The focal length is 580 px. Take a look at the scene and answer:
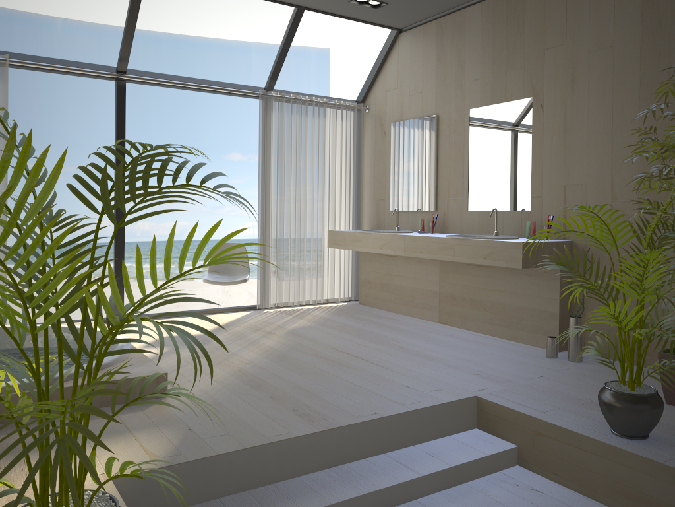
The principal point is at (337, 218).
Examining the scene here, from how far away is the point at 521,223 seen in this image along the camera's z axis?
14.8 feet

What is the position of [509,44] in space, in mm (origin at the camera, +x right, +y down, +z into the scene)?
(1360, -1370, 4604)

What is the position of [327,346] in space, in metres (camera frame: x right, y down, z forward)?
(-0.07, 0.91, 4.16)

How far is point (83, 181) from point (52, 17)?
48.0 ft

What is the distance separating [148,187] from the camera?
4.84 feet

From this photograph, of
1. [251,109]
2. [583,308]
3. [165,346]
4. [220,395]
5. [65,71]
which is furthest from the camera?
[251,109]

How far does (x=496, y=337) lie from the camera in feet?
14.9

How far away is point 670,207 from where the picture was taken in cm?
323

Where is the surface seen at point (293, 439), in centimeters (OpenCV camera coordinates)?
(-19, 94, 247)

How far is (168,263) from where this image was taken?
4.54ft

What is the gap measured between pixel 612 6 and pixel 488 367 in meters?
2.51

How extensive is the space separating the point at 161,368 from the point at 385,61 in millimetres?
3997

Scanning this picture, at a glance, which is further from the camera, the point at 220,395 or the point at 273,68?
the point at 273,68

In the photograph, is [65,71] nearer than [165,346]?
No

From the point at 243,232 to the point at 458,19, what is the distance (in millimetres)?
11508

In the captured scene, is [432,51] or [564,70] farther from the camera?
[432,51]

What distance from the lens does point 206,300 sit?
1.35 meters

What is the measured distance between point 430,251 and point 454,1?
7.05 ft

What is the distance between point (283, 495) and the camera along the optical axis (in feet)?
7.61

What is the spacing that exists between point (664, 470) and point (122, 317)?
6.83 ft

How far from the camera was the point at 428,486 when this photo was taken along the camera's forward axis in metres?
2.53

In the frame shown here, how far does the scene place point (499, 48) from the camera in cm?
469

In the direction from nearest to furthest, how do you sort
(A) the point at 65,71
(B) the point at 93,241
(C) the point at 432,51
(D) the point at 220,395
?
(B) the point at 93,241 < (D) the point at 220,395 < (A) the point at 65,71 < (C) the point at 432,51
